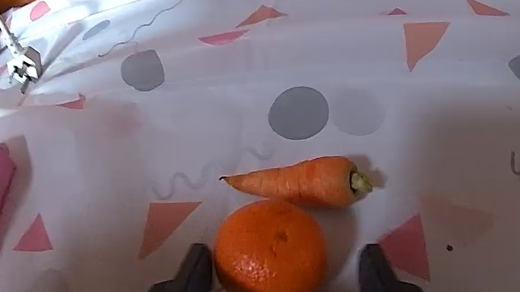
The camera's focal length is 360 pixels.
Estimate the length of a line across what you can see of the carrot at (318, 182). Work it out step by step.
True size ≈ 6.0 cm
Opposite edges: (231, 186), (370, 181)
Apparent size = sqrt((370 - 231)^2 + (186 - 181)^2) = 139 px
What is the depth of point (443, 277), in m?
0.120
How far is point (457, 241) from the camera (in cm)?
12.7
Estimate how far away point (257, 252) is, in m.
0.105
